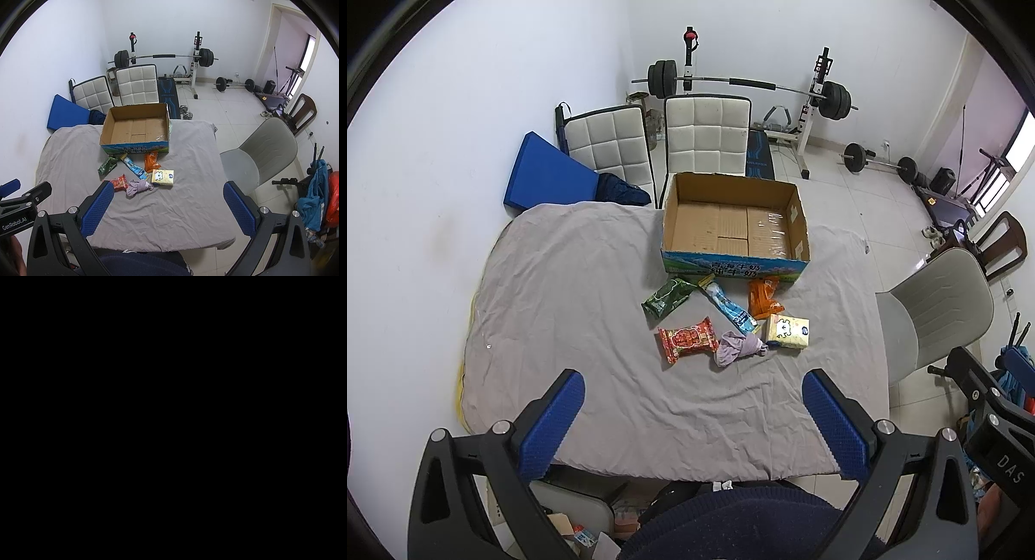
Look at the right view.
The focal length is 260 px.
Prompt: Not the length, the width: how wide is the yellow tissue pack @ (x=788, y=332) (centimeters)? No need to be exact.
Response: It's about 6 cm across.

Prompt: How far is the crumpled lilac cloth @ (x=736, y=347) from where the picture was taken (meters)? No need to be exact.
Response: Close to 0.48 m.

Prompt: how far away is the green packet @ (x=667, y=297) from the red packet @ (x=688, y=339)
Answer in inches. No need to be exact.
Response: approx 4 in

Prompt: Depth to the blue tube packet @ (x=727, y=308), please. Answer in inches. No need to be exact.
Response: That's 21 in.

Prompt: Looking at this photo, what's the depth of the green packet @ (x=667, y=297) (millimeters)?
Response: Looks like 531 mm.

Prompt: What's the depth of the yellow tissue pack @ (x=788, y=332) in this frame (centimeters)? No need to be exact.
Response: The yellow tissue pack @ (x=788, y=332) sits about 49 cm away.

